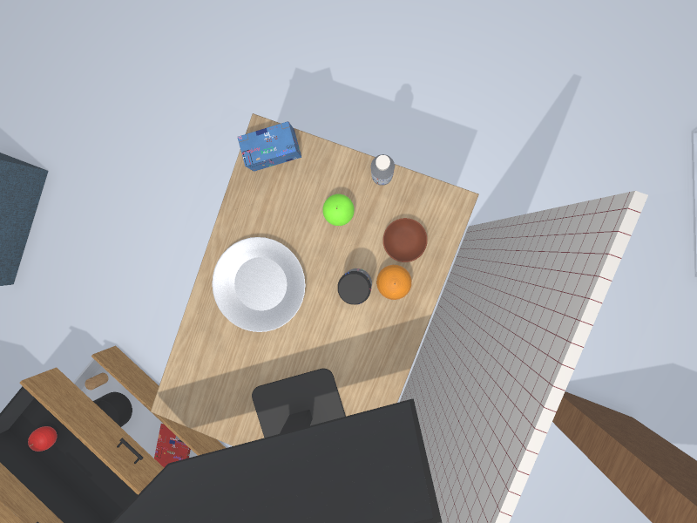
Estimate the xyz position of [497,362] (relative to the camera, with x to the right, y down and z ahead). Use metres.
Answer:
(0.325, 0.219, 0.805)

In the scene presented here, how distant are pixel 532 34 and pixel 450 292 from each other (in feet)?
3.69

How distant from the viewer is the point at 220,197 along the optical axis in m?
1.67

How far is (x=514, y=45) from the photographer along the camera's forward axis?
60.69 inches

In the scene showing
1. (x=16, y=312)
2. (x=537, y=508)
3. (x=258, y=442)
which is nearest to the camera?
(x=258, y=442)

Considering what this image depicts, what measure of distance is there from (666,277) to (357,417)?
1.52 meters

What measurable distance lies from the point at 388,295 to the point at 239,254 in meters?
0.39

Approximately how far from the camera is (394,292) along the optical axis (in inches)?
33.38

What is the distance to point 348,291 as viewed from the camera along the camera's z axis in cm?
80.4

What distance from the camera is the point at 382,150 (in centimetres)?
160.3

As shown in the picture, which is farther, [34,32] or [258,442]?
[34,32]

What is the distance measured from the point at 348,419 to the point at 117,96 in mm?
1762

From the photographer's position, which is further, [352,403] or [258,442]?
[352,403]

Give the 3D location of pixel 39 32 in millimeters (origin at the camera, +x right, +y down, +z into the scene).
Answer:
(-1422, -1053, 1705)

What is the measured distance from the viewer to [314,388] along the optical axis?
93.8cm

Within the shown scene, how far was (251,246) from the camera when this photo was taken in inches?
36.60

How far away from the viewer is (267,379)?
95.7 centimetres

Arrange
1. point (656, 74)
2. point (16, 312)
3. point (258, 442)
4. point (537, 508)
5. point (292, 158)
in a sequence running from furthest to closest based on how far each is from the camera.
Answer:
point (16, 312) > point (537, 508) > point (656, 74) > point (292, 158) > point (258, 442)

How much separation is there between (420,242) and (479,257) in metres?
0.43

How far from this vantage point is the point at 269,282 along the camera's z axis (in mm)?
941

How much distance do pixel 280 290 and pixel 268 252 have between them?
0.10 metres

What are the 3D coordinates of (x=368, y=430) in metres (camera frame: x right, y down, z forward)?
(0.040, 0.327, 0.719)

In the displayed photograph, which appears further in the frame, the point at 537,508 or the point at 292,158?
the point at 537,508
